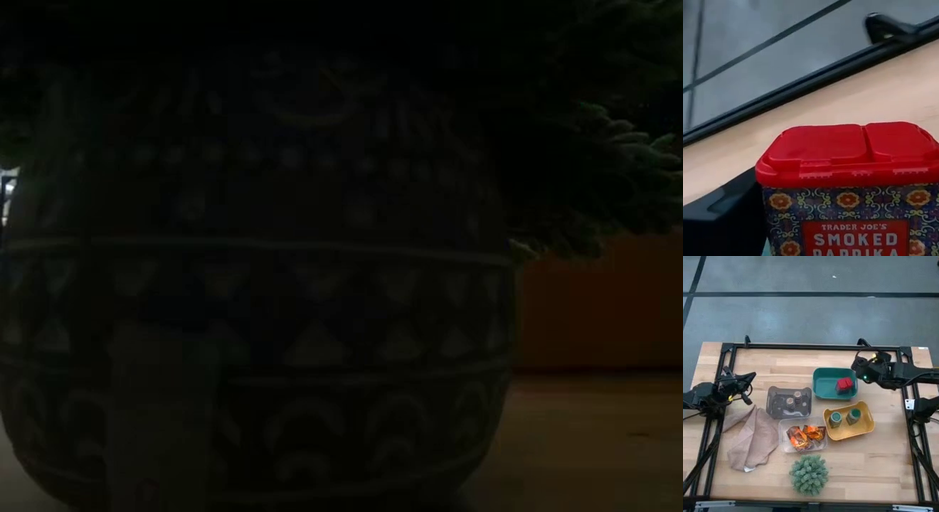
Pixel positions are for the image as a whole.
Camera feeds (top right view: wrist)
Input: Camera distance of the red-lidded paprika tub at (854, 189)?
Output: ~6.8 cm
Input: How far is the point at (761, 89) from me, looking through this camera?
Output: ~161.4 cm
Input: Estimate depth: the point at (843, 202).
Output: ~6.9 cm
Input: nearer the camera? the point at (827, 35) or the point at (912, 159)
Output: The point at (912, 159)
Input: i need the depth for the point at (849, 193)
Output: ~6.8 cm
